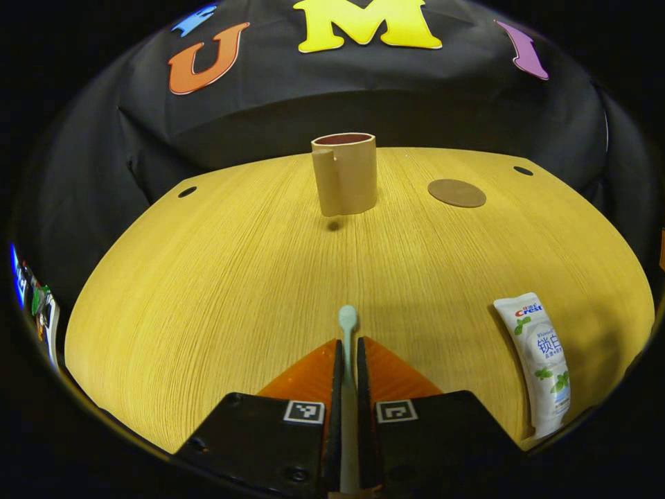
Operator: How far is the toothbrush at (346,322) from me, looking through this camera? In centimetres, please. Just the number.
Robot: 14.4
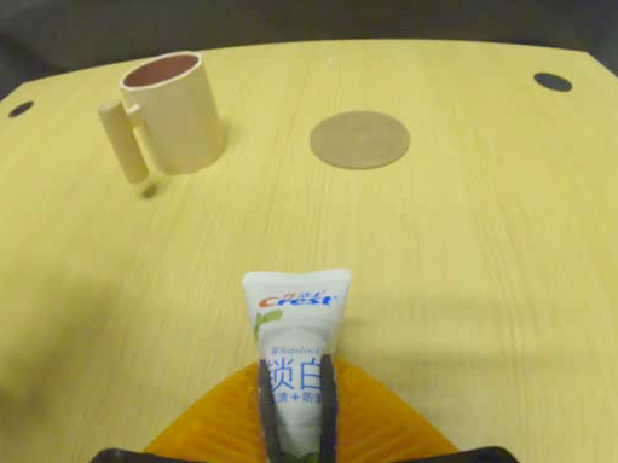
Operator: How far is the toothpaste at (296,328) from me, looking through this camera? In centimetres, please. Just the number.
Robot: 15.2
